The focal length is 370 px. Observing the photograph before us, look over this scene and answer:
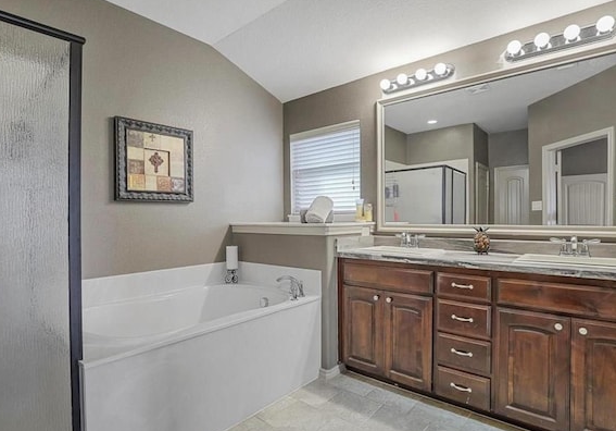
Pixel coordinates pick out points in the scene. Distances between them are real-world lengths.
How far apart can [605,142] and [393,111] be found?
142 centimetres

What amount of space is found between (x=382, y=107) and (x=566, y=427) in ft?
7.99

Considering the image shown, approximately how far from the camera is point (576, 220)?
7.58ft

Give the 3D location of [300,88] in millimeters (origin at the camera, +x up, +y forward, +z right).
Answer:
(1234, 3610, -77)

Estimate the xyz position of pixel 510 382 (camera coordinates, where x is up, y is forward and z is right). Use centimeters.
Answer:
(-91, 204, 110)

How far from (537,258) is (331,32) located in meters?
2.11

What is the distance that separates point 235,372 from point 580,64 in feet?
9.07

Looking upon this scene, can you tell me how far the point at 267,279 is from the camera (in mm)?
3098

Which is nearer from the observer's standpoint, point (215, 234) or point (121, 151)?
point (121, 151)

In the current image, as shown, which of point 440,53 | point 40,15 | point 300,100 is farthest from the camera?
point 300,100

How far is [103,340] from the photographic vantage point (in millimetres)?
1768

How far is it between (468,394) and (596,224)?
1266mm

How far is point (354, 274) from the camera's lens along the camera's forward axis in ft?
8.79

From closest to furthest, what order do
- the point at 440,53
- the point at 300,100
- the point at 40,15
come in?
the point at 40,15 < the point at 440,53 < the point at 300,100

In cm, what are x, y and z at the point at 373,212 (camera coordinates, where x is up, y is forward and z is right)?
(2, 322, 56)

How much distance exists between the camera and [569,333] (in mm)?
1852

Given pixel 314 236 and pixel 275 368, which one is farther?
pixel 314 236

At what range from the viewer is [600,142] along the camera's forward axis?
2256mm

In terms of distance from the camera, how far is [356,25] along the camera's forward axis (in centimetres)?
273

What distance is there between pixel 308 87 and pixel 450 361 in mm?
2638

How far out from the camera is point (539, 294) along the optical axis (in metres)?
1.95

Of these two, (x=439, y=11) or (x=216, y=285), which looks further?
(x=216, y=285)

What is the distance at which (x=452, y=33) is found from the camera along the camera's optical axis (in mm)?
2635
